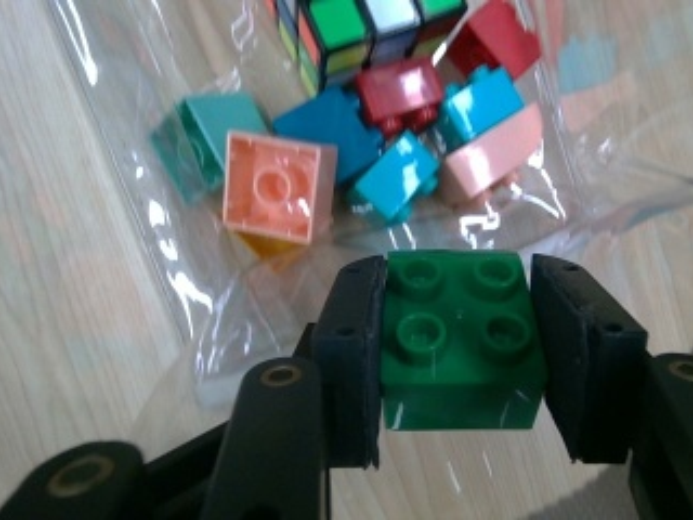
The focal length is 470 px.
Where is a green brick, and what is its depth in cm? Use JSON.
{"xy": [458, 334], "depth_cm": 9.1}
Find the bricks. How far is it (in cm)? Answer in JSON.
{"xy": [395, 172], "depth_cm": 18.1}
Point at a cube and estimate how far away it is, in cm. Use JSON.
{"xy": [362, 27], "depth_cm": 15.3}
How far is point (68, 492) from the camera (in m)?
0.05
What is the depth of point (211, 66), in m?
0.20
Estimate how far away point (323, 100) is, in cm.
17.2
